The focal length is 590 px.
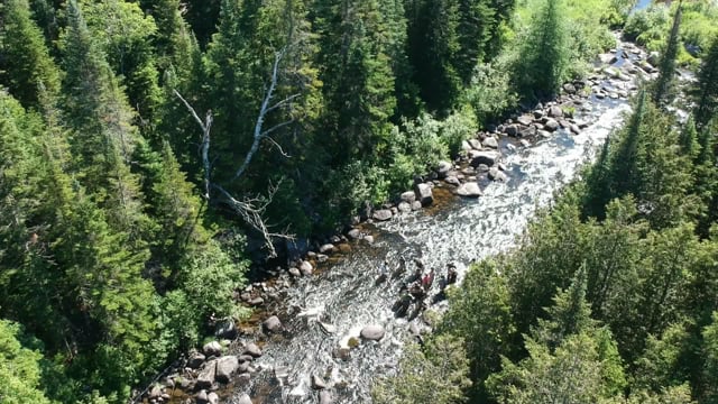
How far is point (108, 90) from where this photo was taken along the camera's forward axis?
41.9 meters

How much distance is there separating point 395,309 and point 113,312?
62.2ft

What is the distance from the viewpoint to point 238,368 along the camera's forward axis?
1507 inches

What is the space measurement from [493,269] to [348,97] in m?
24.4

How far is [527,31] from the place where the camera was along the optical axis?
71562mm

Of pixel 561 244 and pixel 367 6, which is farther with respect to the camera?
pixel 367 6

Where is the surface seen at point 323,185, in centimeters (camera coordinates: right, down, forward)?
(-302, -139, 5072)

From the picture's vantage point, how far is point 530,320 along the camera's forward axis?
31.4 metres

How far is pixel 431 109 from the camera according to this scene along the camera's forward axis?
2461 inches

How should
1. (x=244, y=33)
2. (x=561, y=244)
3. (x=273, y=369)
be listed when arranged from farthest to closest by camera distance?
(x=244, y=33) → (x=273, y=369) → (x=561, y=244)

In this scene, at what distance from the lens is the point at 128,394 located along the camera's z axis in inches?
1380

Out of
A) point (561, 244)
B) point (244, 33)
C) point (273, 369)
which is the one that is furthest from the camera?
point (244, 33)

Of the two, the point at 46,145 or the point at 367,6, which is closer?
the point at 46,145

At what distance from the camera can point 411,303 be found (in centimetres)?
4291

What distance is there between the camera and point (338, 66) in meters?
49.6

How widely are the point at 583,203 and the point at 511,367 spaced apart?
1923 cm

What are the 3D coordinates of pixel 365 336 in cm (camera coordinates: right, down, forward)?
(42, 915, 4047)

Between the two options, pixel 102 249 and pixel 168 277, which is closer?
pixel 102 249

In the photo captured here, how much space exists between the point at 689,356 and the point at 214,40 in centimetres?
3629

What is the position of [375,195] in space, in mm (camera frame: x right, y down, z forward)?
(1437, -545, 52375)

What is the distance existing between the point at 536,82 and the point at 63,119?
51.7m

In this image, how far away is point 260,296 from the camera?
43.8 meters

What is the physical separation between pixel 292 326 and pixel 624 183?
25.4 m
